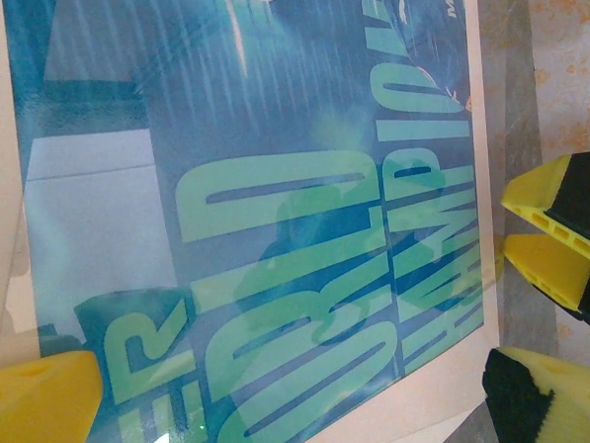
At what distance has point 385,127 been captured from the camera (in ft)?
0.628

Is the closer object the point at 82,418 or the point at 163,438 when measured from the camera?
the point at 82,418

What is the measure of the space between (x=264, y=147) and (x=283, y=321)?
63 millimetres

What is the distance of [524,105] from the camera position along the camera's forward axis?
349mm

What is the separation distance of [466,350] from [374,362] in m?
0.101

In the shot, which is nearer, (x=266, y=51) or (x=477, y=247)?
(x=266, y=51)

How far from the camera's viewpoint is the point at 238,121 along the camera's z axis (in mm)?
131

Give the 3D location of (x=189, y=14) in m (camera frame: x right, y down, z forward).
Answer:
(-0.032, -0.063, 0.118)

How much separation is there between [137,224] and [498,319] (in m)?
0.278

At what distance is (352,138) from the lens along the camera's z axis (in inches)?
6.83

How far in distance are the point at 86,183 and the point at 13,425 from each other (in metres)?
0.055

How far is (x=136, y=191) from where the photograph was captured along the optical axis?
10.6 centimetres

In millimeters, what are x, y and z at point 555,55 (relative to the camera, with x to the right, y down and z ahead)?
(267, -170, 402)

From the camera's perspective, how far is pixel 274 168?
0.141 meters

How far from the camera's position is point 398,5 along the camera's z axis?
0.203 meters

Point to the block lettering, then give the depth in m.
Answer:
(294, 264), 0.147 m

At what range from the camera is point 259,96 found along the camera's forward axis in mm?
138

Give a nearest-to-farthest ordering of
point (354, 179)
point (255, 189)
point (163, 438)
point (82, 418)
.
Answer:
point (82, 418) < point (163, 438) < point (255, 189) < point (354, 179)
